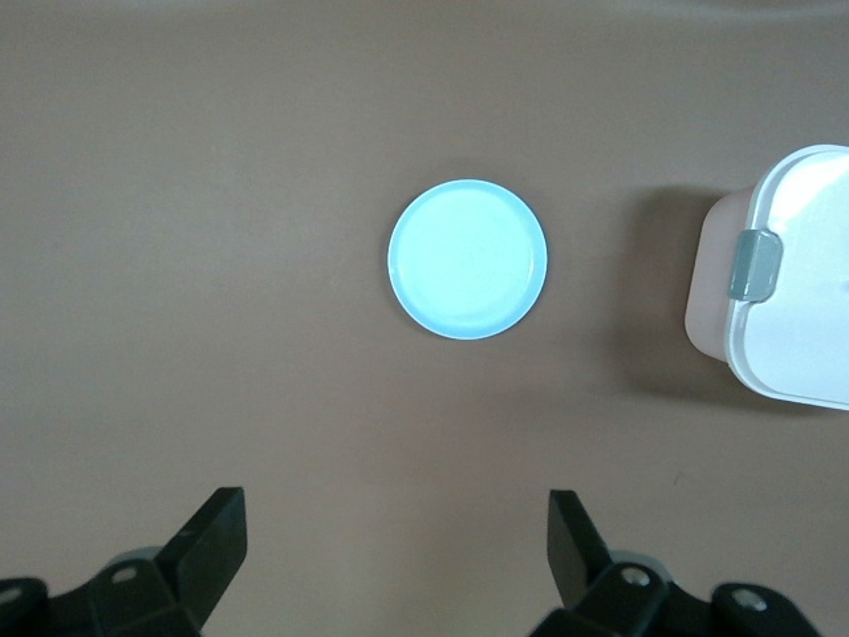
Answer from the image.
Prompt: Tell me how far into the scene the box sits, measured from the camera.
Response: ~0.469 metres

